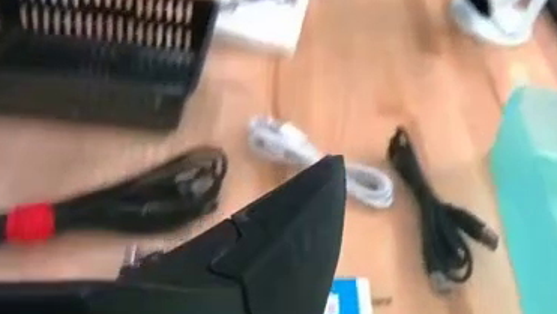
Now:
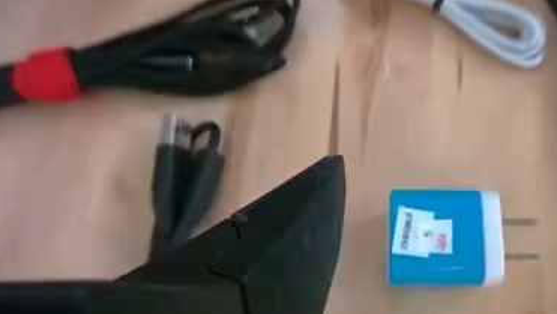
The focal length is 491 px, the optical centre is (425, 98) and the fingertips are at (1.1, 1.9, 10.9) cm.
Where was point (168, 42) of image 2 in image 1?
[130, 195]
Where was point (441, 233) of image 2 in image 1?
[331, 303]
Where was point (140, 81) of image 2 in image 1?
[106, 223]
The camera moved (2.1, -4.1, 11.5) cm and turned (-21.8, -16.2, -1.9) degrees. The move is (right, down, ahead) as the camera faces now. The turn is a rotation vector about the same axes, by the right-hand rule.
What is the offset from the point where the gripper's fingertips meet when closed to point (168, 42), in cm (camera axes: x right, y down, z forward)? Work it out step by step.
Match in image 1: (130, 195)
Lens distortion: small
With the camera's turn undone = (130, 195) rotated by (21.8, 16.2, 1.9) degrees = (296, -2)
Shift in x = 296 - 168 = 128 px
Pixels from centre = 296 - 425 = -129 px
Depth = (focal length * move right - pixels from centre * move ahead) / shift = (491 * 2.1 - (-129) * 11.5) / 128 = (1031.1 - (-1483.5)) / 128 = 2514.6 / 128 = 19.6 cm
Right of the camera = (x - centre x) * depth / focal length = (168 - 425) * 19.6 / 491 = -10.3 cm
Down from the camera = (y - centre y) * depth / focal length = (42 - 98) * 19.6 / 491 = -2.2 cm
Offset = (right, down, depth) - fingertips = (-10.3, -2.2, 19.6) - (1.1, 1.9, 10.9) = (-11.4, -4.1, 8.7) cm
If I closed now, would that point be between the fingertips? no
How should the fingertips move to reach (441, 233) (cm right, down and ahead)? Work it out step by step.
Match in image 1: (331, 303)
Lens distortion: small
With the camera's turn undone = (331, 303) rotated by (21.8, 16.2, 1.9) degrees = (471, 102)
Shift in y = 102 - 233 = -131 px
Pixels from centre = 102 - 98 = 4 px
Depth = (focal length * move down - pixels from centre * move ahead) / shift = (491 * (-4.1) - 4 * 11.5) / (-131) = (-2013.1 - 46) / (-131) = -2059.1 / (-131) = 15.7 cm
Right of the camera = (x - centre x) * depth / focal length = (441 - 425) * 15.7 / 491 = 0.5 cm
Down from the camera = (y - centre y) * depth / focal length = (233 - 98) * 15.7 / 491 = 4.3 cm
Offset = (right, down, depth) - fingertips = (0.5, 4.3, 15.7) - (1.1, 1.9, 10.9) = (-0.6, 2.4, 4.8) cm
If I closed now, would that point be between the fingertips? no
